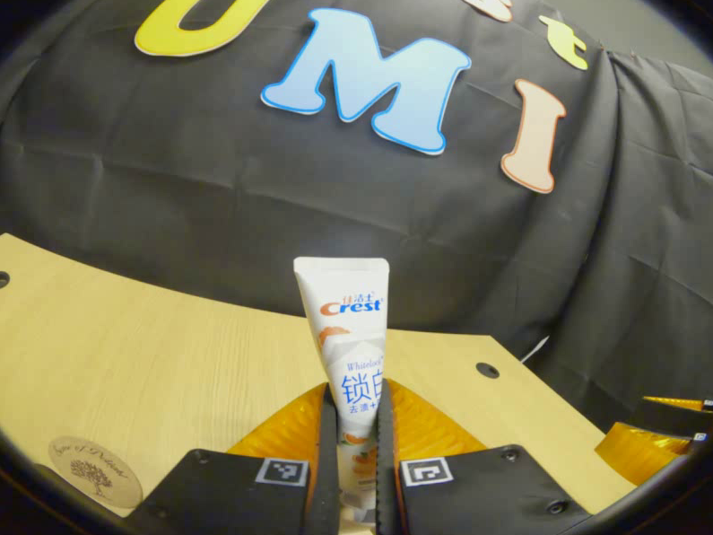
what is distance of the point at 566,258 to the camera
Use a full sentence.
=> The range from the camera to the point at 566,258 is 732 mm.
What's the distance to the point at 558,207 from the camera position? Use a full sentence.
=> The point at 558,207 appears at a camera distance of 663 mm.
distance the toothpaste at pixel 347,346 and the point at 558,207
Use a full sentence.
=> Measured point to point, the toothpaste at pixel 347,346 and the point at 558,207 are 841 mm apart.
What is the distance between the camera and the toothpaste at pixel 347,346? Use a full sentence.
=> The depth of the toothpaste at pixel 347,346 is 99 mm.
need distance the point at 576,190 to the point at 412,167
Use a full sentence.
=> The estimated distance from the point at 412,167 to the point at 576,190 is 548 mm.
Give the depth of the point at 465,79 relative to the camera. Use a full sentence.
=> From where the picture was taken, the point at 465,79 is about 509 mm away.
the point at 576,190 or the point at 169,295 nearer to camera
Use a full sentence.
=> Comparing the point at 576,190 and the point at 169,295, the smaller distance from the camera belongs to the point at 169,295.
